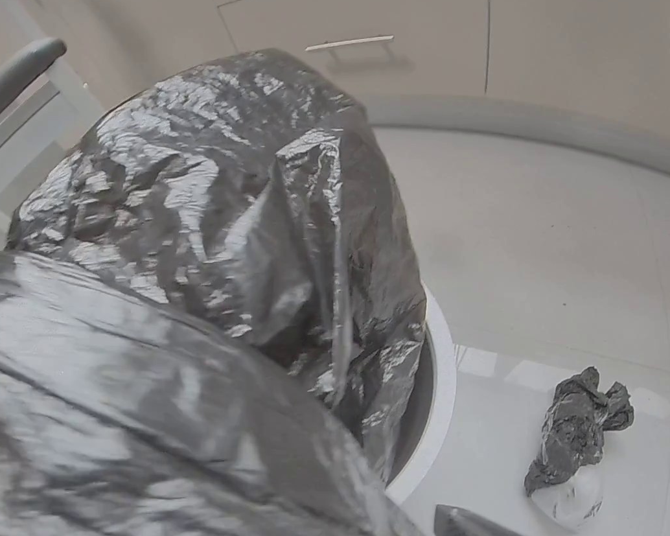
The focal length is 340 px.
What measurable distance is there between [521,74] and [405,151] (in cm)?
26.5

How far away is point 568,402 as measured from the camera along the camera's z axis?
0.329m

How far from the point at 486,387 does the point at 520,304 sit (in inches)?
5.34

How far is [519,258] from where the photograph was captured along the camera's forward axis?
20.07 inches

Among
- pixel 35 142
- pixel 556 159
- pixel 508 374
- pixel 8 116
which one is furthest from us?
pixel 556 159

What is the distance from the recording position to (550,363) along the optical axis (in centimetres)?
40.9

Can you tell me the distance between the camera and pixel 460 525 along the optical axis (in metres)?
0.074

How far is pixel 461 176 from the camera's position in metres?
0.632

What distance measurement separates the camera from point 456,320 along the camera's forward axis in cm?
46.8

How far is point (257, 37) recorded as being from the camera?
1.921ft

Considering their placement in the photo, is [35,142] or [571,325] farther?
[571,325]

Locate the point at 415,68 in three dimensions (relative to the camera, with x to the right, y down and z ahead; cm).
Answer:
(14.9, -35.7, 57.9)

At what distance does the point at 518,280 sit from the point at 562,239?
4.83 inches

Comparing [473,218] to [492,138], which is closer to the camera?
[473,218]

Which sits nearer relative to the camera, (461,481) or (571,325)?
(461,481)

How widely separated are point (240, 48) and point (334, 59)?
0.609 feet

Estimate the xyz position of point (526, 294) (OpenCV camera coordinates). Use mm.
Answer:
(282, 29, 473)

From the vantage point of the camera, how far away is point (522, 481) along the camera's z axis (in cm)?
32.9

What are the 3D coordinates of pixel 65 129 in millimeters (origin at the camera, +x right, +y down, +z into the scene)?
(-307, -184, 319)

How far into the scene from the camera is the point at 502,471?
0.341 meters

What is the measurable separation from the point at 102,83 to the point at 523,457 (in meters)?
1.133

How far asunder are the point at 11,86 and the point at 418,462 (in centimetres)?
48.8

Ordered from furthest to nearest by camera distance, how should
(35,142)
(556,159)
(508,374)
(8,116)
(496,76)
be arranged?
(556,159) > (496,76) > (508,374) > (35,142) > (8,116)
